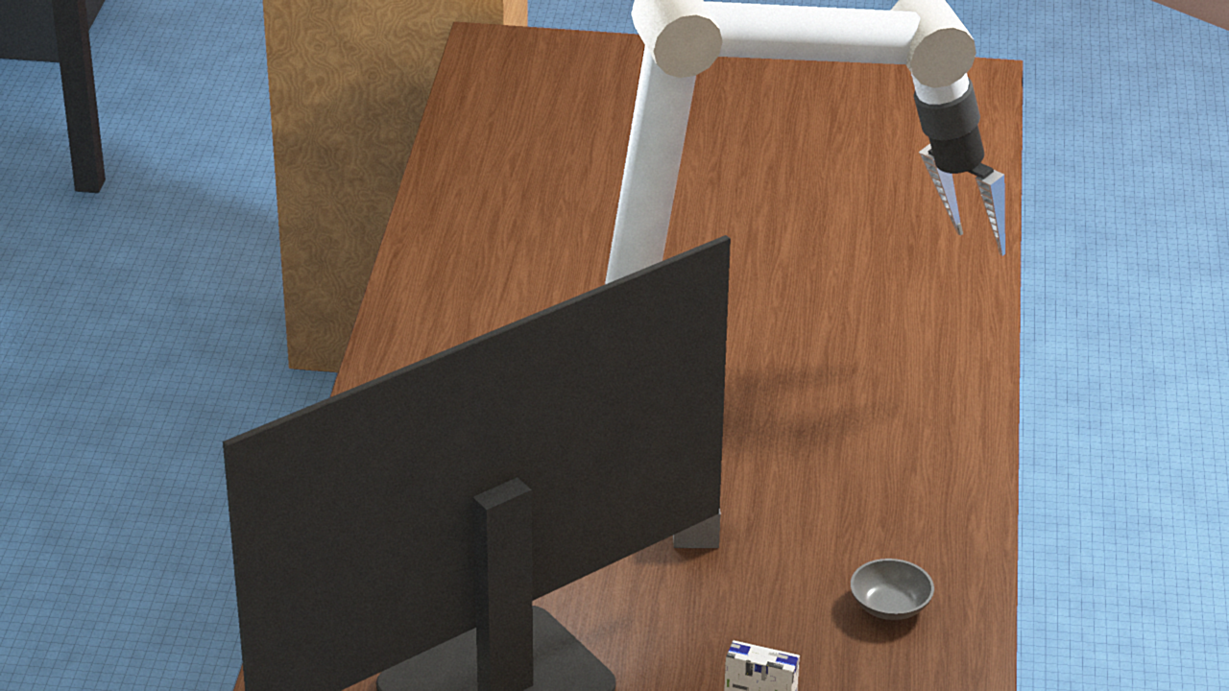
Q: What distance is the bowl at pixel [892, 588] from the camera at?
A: Approximately 10.6 ft
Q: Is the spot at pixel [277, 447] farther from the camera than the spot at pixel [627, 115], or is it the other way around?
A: The spot at pixel [627, 115]
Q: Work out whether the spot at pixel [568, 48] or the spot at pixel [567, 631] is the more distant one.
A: The spot at pixel [568, 48]
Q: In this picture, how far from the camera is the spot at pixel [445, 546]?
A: Approximately 9.6 ft
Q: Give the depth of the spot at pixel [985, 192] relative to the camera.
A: Approximately 11.1 ft
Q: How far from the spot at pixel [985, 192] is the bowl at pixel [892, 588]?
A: Approximately 1.6 ft
